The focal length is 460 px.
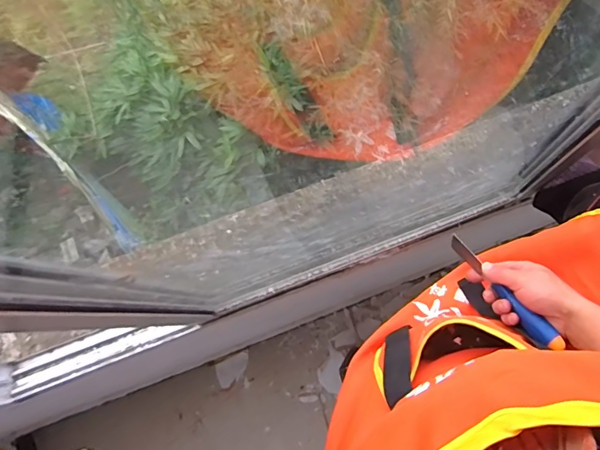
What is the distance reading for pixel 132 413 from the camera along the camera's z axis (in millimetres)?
1734

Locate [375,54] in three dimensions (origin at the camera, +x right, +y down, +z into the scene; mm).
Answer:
(464, -1040, 2760)

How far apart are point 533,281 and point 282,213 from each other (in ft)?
1.775

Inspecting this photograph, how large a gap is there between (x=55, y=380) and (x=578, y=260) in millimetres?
894

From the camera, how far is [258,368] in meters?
1.774

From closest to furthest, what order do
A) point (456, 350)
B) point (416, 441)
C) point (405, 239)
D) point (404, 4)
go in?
point (416, 441) → point (456, 350) → point (405, 239) → point (404, 4)

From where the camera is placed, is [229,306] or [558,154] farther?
[229,306]

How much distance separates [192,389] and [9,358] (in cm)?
91.1

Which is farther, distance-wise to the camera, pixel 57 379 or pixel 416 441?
pixel 57 379

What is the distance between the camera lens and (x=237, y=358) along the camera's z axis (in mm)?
1772

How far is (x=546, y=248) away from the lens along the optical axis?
51.6 centimetres

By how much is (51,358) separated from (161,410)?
2.952ft

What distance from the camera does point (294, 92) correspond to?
282.9 centimetres

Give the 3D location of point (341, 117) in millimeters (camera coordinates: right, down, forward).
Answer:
(260, -655, 2798)

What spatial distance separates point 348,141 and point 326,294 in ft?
4.622

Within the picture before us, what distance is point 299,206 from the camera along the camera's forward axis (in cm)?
92.4

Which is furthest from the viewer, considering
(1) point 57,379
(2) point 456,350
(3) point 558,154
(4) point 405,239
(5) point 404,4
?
(5) point 404,4

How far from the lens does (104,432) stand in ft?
5.634

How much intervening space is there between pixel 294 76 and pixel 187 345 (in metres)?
1.745

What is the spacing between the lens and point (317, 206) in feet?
3.018

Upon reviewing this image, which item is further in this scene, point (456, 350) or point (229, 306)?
point (229, 306)

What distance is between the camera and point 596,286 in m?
0.458

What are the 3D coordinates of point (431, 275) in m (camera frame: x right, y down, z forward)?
(0.505, 0.192, 1.721)
